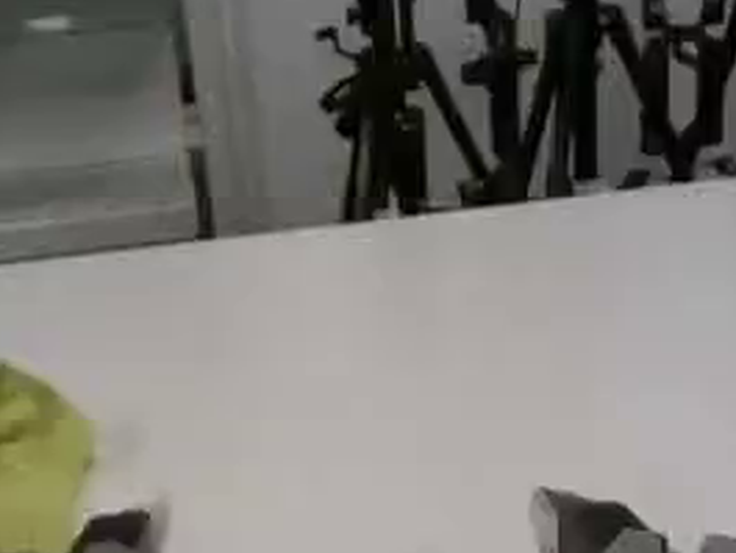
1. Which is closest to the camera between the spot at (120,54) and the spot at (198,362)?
the spot at (198,362)
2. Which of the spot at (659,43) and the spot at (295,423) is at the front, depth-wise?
the spot at (295,423)
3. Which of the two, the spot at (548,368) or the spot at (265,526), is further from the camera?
the spot at (548,368)
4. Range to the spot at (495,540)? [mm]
282 mm
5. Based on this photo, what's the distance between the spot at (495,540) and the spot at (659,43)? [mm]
1203 mm
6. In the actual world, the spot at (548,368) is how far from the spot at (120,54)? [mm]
1176 mm
